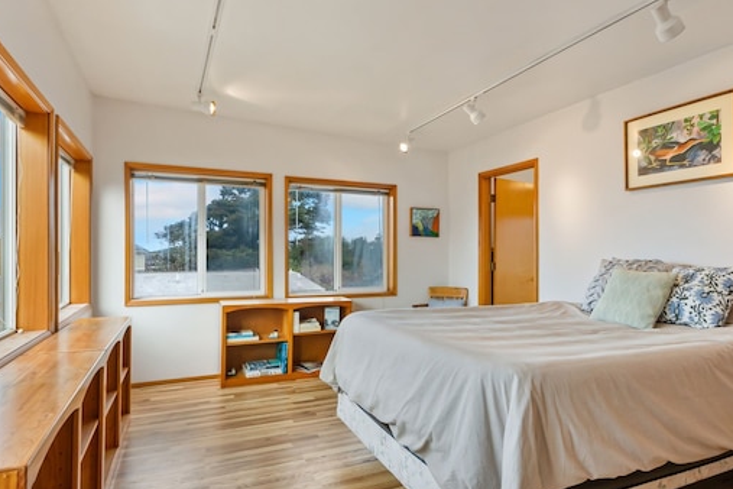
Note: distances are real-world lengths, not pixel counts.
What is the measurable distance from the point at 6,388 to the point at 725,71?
3984 millimetres

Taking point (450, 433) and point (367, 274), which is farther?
point (367, 274)

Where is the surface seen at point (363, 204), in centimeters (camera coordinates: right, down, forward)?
(-2, -46, 501)

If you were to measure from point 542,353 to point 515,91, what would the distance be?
2.44 meters

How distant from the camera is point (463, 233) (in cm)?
507

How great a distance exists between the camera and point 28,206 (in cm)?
244

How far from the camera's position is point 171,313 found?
4.06 m

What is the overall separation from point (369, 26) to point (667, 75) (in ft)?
7.02

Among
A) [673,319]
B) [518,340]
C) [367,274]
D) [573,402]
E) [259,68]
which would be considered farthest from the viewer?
[367,274]

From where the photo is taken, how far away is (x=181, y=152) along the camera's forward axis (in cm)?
414

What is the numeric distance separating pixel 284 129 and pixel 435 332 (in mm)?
3065

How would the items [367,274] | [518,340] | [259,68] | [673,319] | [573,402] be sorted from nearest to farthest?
[573,402]
[518,340]
[673,319]
[259,68]
[367,274]

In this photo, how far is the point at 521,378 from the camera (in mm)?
1415

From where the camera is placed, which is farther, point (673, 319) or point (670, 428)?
point (673, 319)

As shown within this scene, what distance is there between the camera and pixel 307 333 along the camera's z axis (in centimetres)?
427

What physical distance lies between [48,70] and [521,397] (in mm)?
2874

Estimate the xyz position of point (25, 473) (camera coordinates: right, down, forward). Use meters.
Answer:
(-0.75, 0.51, 0.99)

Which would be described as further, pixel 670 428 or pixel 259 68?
pixel 259 68

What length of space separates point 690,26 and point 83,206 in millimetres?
4497

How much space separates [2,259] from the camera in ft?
7.60

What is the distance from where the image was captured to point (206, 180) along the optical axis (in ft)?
14.1

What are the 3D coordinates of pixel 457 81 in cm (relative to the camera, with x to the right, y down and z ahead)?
(71, -124, 325)

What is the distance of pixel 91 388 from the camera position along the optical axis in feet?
7.04
